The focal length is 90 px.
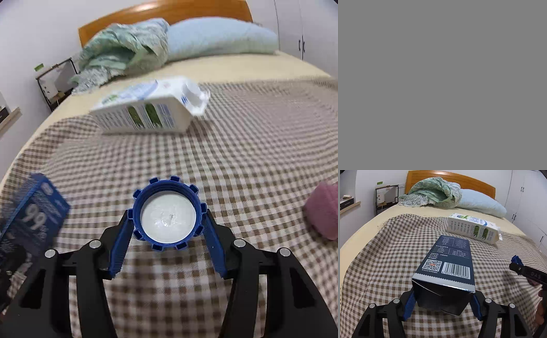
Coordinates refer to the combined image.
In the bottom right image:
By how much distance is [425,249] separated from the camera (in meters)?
0.222

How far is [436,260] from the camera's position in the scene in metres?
0.112

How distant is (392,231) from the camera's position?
0.227 m

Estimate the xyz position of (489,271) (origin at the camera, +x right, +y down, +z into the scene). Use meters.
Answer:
(0.116, 0.042, 0.199)

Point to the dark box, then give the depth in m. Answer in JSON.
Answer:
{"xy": [448, 268], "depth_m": 0.102}

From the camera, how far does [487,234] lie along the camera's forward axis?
0.291 metres

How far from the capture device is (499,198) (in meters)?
1.419

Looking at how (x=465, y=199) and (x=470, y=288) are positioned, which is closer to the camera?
(x=470, y=288)

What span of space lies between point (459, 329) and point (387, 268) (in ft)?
0.595

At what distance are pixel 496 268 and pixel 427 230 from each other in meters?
0.247

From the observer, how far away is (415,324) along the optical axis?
0.095 metres

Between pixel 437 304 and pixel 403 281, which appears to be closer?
pixel 437 304

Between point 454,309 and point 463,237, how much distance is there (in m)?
0.260

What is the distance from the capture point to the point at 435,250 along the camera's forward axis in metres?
0.133

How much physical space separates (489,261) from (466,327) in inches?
7.40

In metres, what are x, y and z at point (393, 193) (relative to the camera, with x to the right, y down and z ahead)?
(-0.812, -1.040, 1.061)

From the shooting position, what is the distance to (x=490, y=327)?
3.9 centimetres
